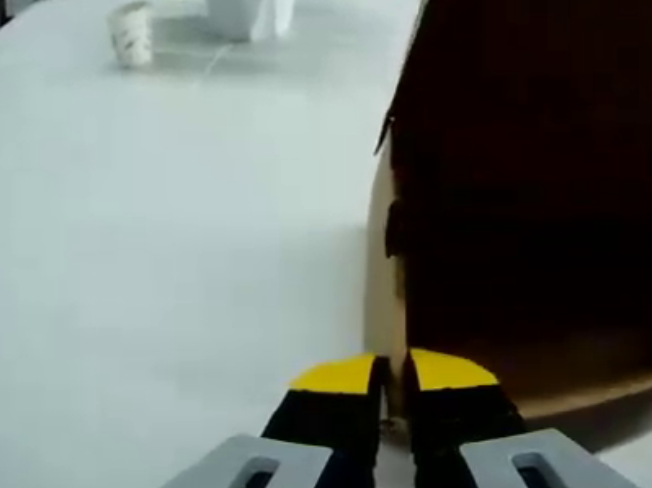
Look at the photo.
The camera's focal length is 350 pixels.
From the camera's viewpoint, the closer of point x=174, y=193 and point x=391, y=467 is point x=391, y=467.
The photo places point x=144, y=154 at a depth of 29 cm.
The distance from the camera to point x=120, y=304 is 20 cm.
The estimated depth of point x=267, y=284 from the camera is 22 cm.
Of the pair point x=201, y=124 and point x=558, y=350, the one farther out is point x=201, y=124.
The actual distance between point x=267, y=284 and point x=120, y=304 is close to 11 cm.
